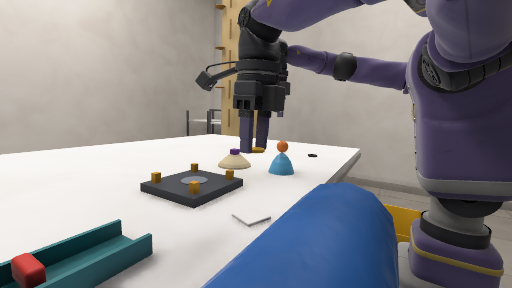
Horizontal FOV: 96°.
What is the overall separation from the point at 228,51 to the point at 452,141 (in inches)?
83.41

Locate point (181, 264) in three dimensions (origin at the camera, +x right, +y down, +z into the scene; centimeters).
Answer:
(-8.6, 14.0, 26.8)

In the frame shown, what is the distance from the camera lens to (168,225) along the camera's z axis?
357 millimetres

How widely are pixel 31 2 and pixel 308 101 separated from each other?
10.628 feet

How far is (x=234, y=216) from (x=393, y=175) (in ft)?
10.559

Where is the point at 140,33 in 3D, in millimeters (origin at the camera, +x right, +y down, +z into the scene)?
(-1526, -1459, 3047)

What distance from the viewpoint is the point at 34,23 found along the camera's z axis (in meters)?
2.161

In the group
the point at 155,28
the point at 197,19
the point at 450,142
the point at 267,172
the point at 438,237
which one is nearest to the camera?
the point at 450,142

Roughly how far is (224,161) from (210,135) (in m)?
0.966

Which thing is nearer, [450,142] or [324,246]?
[324,246]

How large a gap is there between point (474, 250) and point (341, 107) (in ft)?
9.815

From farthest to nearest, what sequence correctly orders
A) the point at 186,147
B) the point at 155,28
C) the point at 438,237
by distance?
the point at 155,28, the point at 186,147, the point at 438,237

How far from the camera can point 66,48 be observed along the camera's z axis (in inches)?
93.98

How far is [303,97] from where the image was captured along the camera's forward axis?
3.518 m

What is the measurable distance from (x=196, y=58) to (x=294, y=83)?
1.731 meters

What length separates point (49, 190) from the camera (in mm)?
487

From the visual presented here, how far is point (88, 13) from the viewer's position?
252.3 cm

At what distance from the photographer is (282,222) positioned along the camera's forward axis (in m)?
0.250

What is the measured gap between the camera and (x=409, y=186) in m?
2.918

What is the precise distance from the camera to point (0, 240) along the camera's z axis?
303mm

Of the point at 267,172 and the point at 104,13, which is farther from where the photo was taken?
the point at 104,13

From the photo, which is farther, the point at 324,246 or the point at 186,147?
the point at 186,147

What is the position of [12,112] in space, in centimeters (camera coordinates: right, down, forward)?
(-221.0, -28.6, 209.4)
